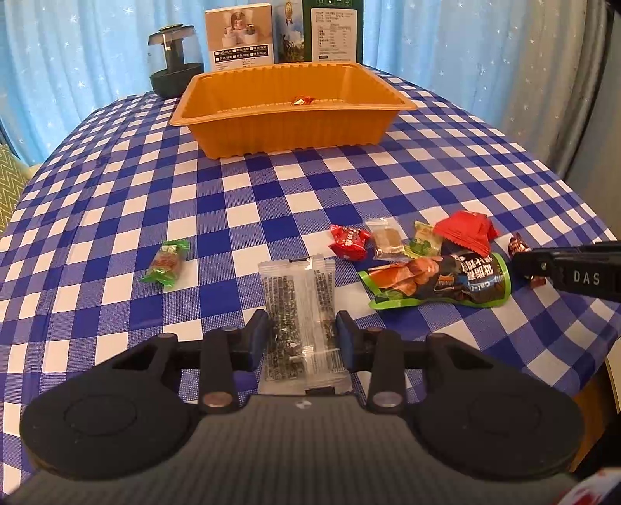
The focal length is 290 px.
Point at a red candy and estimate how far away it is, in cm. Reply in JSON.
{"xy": [348, 246], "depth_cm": 20.2}
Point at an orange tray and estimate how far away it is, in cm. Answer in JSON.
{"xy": [359, 97], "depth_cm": 40.3}
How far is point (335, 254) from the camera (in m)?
0.221
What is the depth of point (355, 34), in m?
0.453
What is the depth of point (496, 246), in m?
0.223
